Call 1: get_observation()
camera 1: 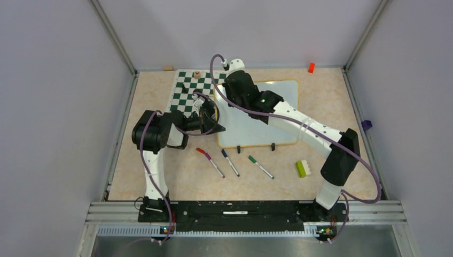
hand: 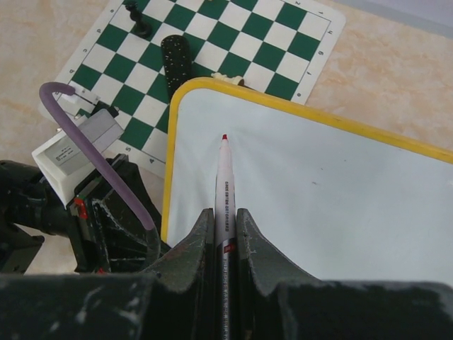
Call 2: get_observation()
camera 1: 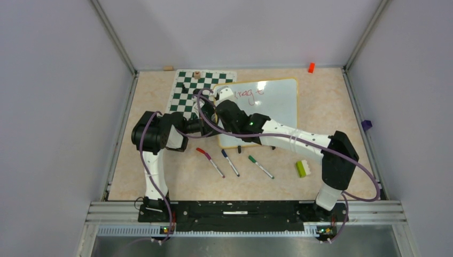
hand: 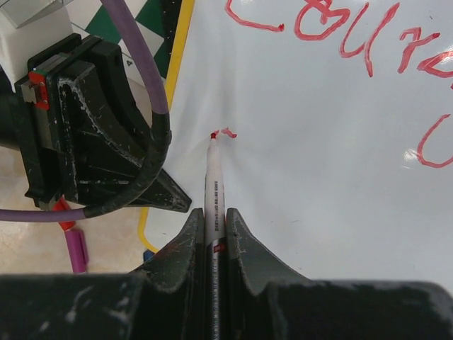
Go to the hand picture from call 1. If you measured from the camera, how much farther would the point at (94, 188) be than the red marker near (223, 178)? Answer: 0.097 meters
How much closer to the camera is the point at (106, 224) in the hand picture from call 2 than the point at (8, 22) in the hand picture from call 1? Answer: 0.177 meters
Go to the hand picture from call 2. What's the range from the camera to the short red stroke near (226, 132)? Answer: 0.189 meters
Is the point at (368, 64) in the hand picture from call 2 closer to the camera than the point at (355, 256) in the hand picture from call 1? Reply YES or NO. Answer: YES
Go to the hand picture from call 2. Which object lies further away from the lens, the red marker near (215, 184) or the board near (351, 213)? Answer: the board
